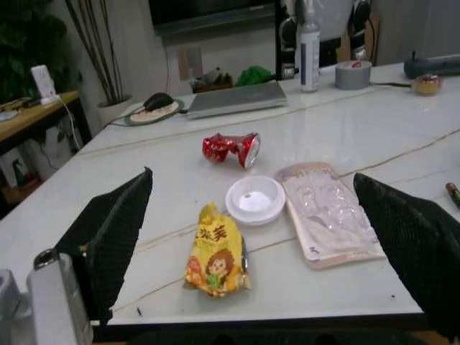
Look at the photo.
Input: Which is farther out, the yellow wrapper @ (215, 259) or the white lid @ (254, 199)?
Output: The white lid
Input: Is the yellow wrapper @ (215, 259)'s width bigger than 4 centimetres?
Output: Yes
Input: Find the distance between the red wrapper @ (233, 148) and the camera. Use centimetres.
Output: Around 46.1 centimetres
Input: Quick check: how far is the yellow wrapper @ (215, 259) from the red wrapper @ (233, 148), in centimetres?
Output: Around 21.2 centimetres
